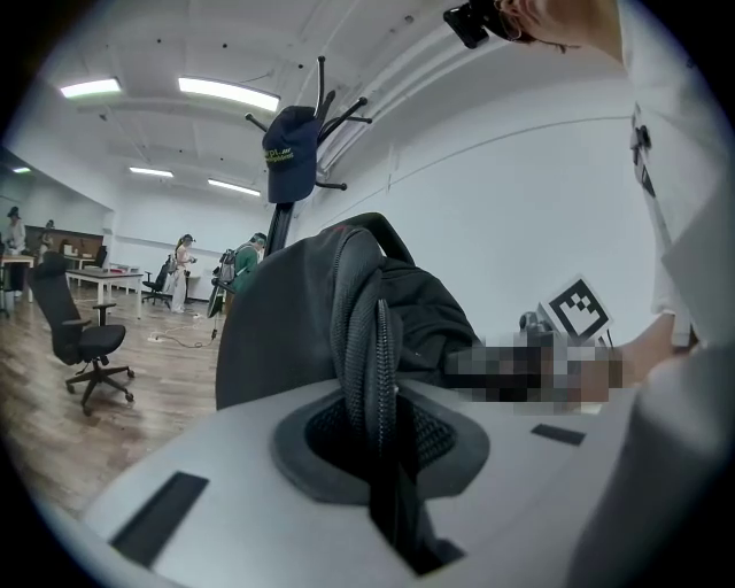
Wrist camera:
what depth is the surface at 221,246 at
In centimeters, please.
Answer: 345.9 cm
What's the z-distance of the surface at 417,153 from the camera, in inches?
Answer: 49.7 in
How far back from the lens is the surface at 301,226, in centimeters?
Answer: 422.6 cm
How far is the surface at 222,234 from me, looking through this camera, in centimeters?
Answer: 344.0 cm
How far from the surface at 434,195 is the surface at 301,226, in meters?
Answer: 4.002 m
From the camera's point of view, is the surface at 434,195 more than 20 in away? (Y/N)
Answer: Y
